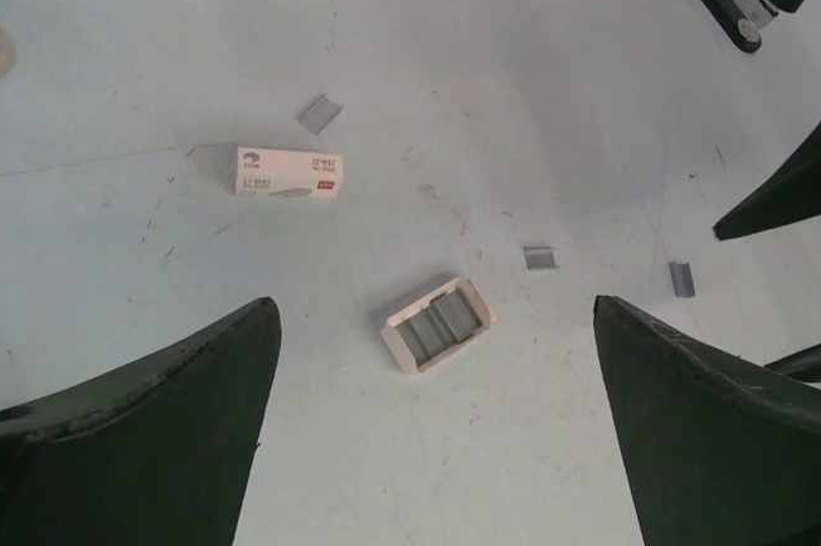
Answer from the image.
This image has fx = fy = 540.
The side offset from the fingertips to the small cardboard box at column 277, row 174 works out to three inches left.
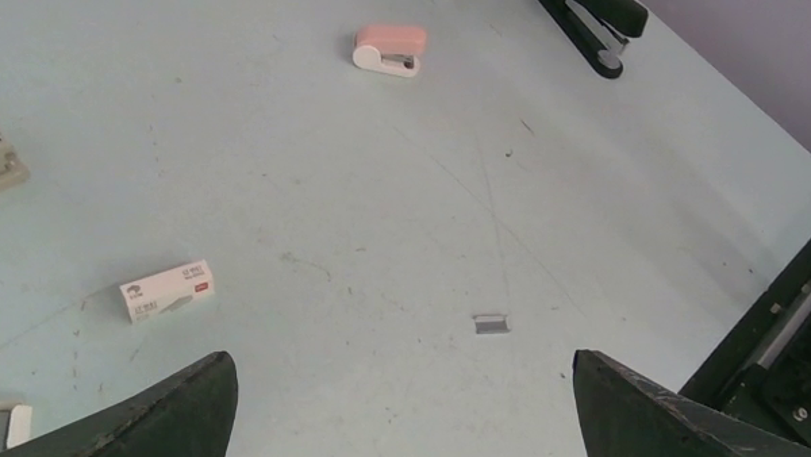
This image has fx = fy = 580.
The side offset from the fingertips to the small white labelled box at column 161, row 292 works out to six inches left.
